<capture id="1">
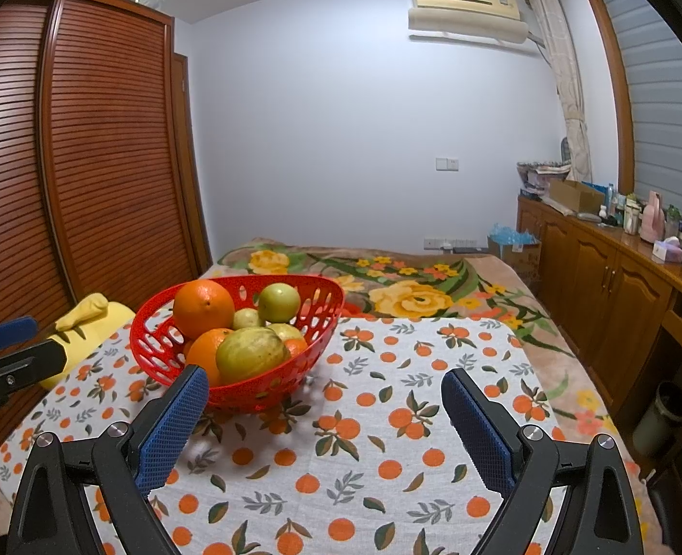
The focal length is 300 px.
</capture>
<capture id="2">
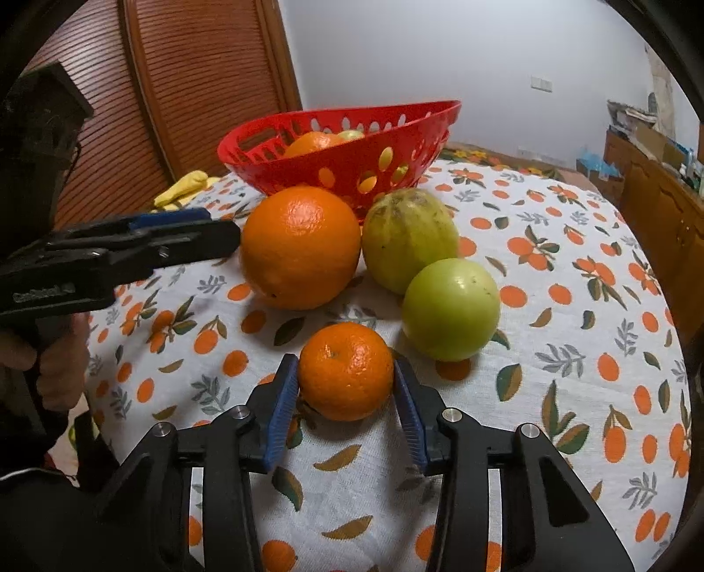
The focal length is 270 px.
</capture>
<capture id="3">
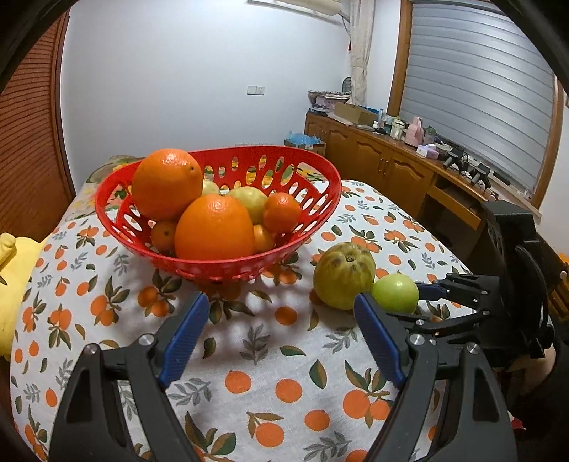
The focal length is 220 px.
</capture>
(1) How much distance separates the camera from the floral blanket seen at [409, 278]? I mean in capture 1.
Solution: approximately 1.24 meters
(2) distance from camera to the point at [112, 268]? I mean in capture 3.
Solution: approximately 0.21 meters
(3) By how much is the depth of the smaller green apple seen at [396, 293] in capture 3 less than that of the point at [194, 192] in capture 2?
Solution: 0.52 meters
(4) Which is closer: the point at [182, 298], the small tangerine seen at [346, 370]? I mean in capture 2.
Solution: the small tangerine seen at [346, 370]
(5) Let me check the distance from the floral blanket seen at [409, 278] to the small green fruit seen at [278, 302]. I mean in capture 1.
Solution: approximately 0.96 meters
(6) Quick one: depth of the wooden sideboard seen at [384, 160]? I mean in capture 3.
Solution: approximately 1.36 meters
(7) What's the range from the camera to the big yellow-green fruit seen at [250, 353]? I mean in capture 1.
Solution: approximately 0.22 meters
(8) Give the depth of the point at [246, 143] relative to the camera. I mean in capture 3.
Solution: approximately 2.08 meters
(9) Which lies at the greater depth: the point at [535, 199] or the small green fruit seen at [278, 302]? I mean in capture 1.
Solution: the point at [535, 199]
